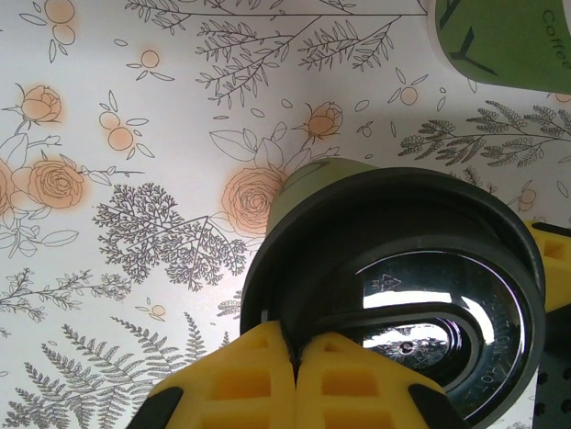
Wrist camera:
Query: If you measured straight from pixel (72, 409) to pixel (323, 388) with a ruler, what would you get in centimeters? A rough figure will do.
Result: 24
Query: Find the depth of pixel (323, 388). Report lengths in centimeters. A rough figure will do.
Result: 7
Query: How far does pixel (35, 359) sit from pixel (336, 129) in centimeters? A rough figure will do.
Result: 23
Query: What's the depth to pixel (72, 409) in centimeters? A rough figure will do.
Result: 23
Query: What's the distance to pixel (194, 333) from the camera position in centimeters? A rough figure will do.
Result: 22
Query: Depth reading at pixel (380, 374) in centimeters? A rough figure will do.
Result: 7
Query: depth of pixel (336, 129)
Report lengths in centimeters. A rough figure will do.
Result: 19
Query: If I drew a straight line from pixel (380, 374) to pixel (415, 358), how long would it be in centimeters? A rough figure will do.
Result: 4
